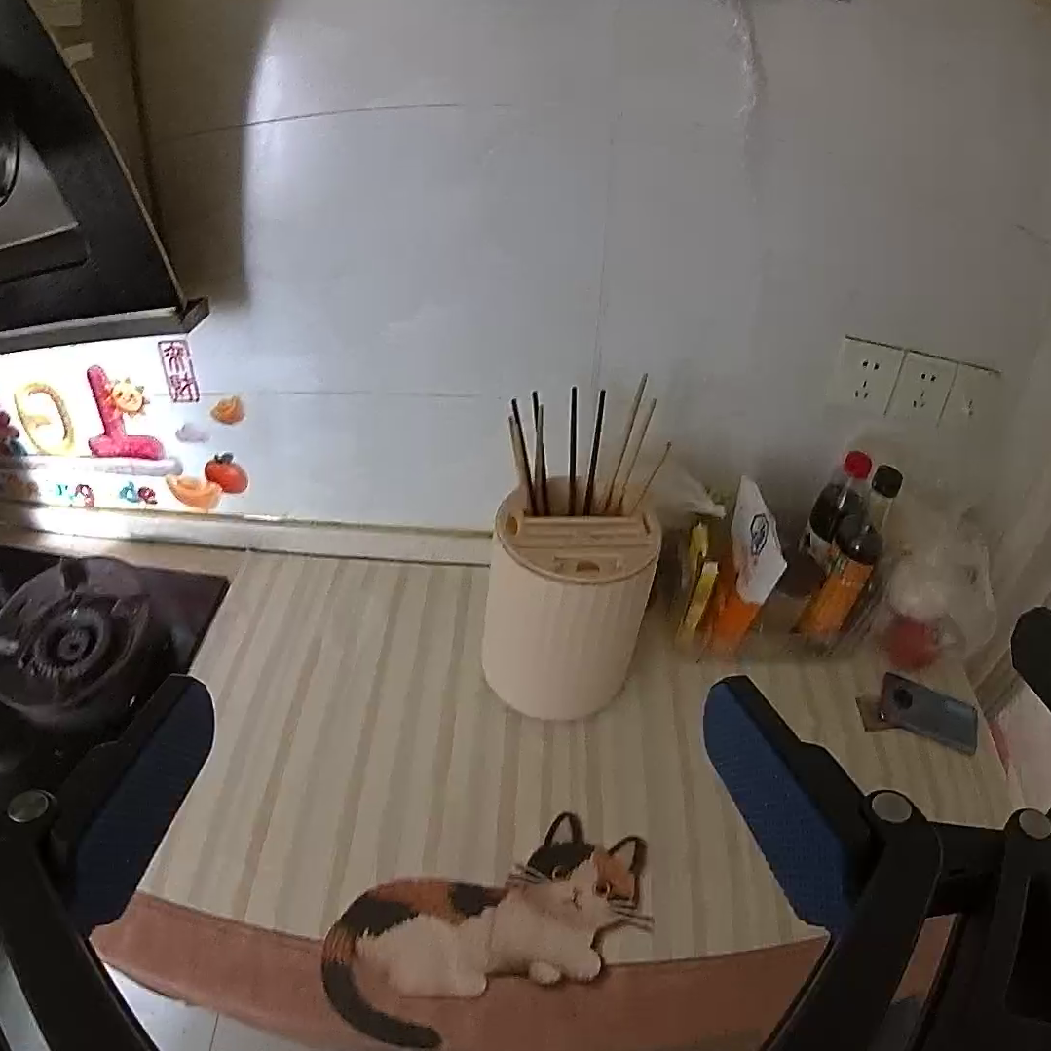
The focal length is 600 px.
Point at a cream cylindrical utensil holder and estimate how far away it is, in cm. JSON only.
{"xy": [566, 580], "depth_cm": 44.3}
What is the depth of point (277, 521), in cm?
74.1
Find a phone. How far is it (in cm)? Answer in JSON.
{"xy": [913, 706], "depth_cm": 51.5}
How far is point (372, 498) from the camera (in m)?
0.70
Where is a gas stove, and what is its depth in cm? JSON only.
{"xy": [36, 654], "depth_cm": 57.1}
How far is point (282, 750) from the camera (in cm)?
53.6
